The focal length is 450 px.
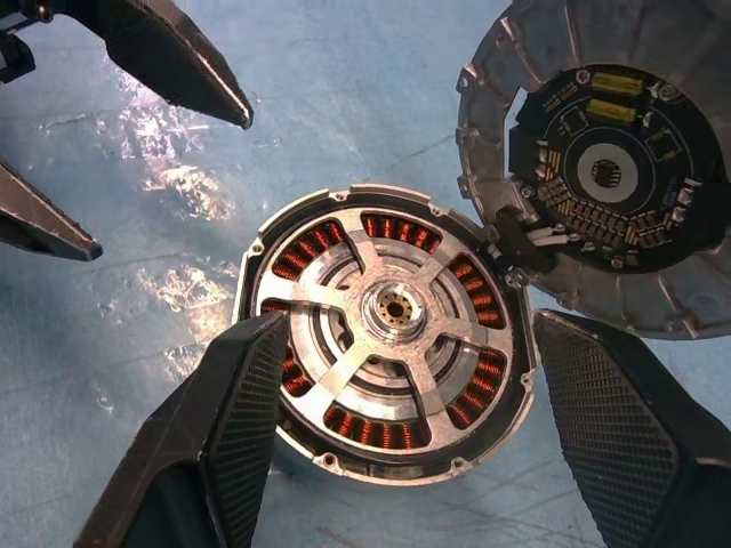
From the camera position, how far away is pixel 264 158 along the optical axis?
7.67 inches

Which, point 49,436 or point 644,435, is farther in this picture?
point 49,436

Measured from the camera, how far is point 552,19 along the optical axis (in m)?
0.102

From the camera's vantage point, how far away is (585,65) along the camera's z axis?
10.3 cm

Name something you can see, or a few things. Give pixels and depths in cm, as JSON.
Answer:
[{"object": "spoked rotor", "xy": [394, 309], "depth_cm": 14.3}]

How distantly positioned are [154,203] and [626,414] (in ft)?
0.545

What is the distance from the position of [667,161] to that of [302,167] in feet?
0.452

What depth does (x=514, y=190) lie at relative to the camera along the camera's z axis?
14.0 cm

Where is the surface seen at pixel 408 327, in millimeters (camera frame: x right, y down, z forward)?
(15, 17, 141)

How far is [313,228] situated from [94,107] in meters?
0.116

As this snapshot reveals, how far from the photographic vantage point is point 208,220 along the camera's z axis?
0.175 m

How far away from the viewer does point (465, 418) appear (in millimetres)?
135

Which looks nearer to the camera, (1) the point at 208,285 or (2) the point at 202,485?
(2) the point at 202,485

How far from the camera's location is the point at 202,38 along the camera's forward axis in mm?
128

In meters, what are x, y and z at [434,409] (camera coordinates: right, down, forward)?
(0.022, 0.040, 0.133)

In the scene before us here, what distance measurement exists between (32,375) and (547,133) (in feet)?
0.548

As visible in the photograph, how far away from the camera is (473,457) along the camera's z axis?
128mm

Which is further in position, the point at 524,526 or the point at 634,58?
the point at 524,526
